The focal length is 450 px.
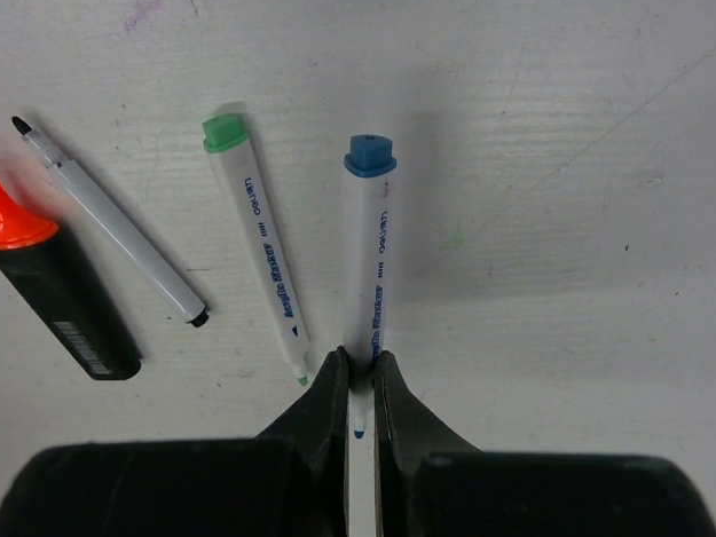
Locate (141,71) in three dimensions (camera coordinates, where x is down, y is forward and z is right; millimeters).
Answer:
(-55, 127, -61)

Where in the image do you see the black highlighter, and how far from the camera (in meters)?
[64, 294], 0.163 meters

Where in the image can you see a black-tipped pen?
(110, 218)

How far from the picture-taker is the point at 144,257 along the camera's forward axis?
15.9cm

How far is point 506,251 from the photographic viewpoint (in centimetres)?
14.8

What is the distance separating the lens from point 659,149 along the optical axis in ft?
0.405

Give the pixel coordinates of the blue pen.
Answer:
(368,239)

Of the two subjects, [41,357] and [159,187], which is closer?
[159,187]

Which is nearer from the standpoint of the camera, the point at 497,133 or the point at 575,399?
the point at 497,133

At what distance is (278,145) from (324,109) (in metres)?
0.018

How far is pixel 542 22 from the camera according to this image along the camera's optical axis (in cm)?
10.9

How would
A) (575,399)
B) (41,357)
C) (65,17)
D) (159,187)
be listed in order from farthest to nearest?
(41,357) > (575,399) > (159,187) > (65,17)

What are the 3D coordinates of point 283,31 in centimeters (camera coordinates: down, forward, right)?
(-6.1, 11.7, -1.9)

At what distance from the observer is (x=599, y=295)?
0.506 ft

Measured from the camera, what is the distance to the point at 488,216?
141 mm

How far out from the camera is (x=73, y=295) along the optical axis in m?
0.165

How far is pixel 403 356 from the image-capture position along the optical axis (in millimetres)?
182

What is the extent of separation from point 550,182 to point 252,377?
0.144m

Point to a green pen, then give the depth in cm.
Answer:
(261, 252), 14.8 cm

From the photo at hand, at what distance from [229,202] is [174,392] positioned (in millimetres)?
119

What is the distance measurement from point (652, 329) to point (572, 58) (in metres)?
0.103
